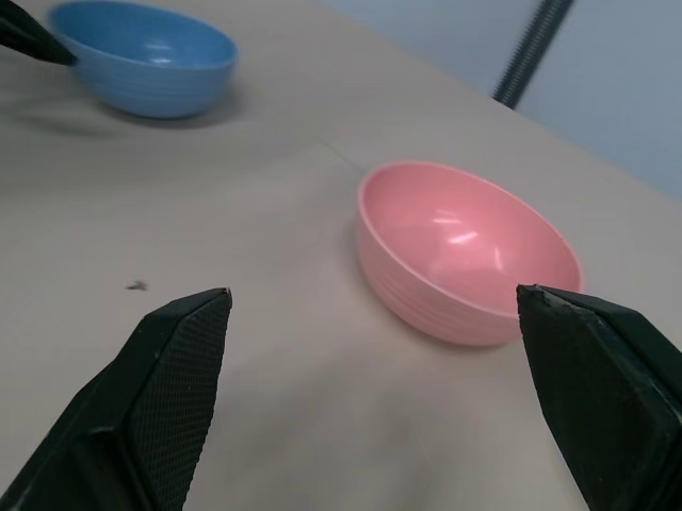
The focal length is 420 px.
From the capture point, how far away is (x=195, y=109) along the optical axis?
1.039ft

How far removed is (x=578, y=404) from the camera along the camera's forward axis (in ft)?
0.240

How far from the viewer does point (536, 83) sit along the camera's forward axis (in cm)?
73.1

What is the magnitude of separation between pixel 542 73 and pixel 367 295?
667mm

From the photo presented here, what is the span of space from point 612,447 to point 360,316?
178 mm

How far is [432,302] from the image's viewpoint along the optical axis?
19.8 centimetres

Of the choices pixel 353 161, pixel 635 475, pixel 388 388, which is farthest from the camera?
pixel 353 161

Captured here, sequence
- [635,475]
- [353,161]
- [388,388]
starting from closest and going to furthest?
[635,475] < [388,388] < [353,161]

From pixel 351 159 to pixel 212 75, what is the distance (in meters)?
0.133

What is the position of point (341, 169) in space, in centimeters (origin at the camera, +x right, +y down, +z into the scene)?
(0.5, -7.2, 35.5)

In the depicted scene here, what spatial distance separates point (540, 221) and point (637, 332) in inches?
8.66

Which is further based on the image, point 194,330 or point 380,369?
point 380,369

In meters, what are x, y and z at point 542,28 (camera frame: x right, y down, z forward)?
(0.348, -0.382, 0.698)

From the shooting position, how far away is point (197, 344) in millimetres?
80

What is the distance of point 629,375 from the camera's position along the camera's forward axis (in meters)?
0.062

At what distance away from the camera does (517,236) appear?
28.1cm

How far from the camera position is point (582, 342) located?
0.072 m

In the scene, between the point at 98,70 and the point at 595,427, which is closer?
the point at 595,427

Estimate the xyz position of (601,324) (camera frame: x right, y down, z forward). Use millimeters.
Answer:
(46, 12, 72)

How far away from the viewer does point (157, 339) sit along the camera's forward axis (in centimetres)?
7.0

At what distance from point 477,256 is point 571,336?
0.215m

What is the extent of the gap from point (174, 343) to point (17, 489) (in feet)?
0.087
